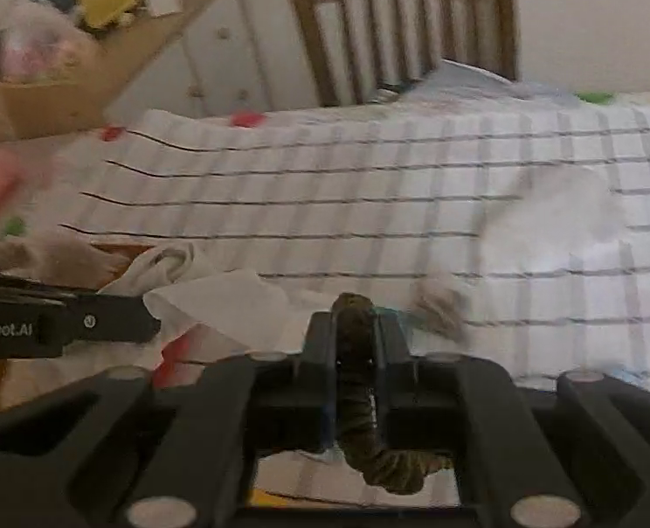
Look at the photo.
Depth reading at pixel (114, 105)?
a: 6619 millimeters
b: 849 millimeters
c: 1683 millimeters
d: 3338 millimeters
b
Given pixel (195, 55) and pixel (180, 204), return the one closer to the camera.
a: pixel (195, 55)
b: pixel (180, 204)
b
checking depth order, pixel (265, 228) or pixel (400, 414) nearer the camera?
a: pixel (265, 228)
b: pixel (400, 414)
b
